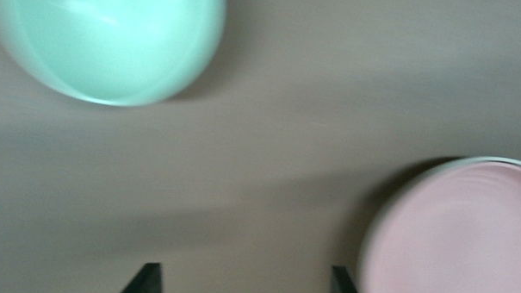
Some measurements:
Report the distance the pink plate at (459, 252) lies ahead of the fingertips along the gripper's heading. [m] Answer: 0.123
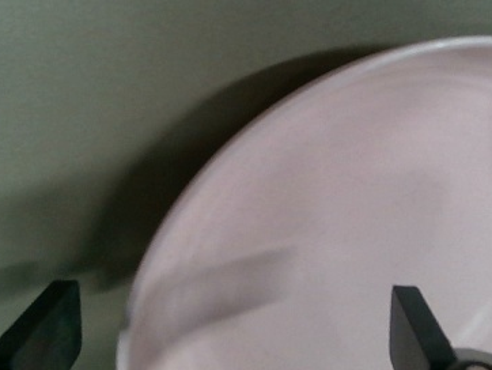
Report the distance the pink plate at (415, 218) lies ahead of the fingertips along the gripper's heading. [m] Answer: 0.025
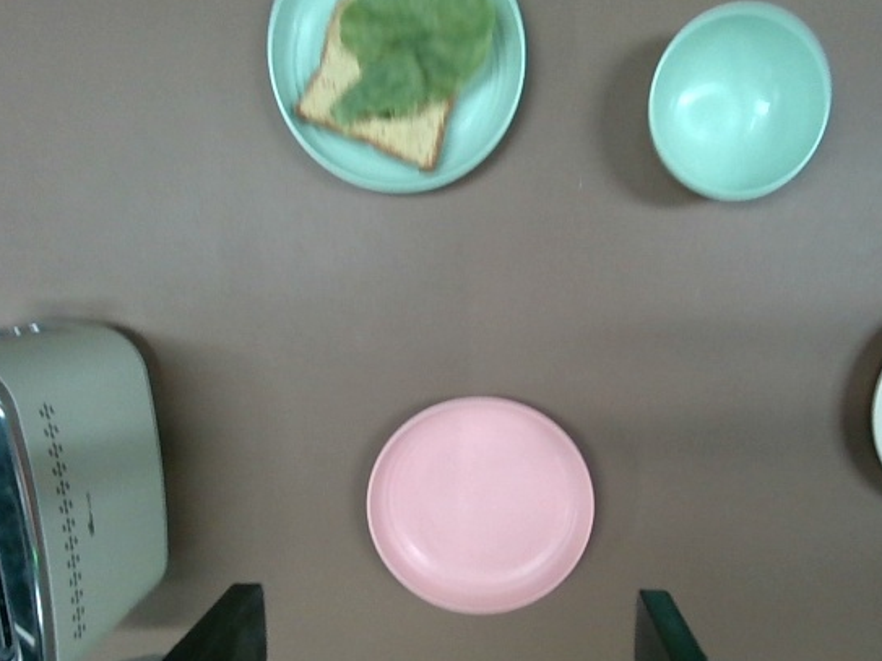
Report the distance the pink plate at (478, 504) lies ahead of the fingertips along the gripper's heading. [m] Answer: 0.399
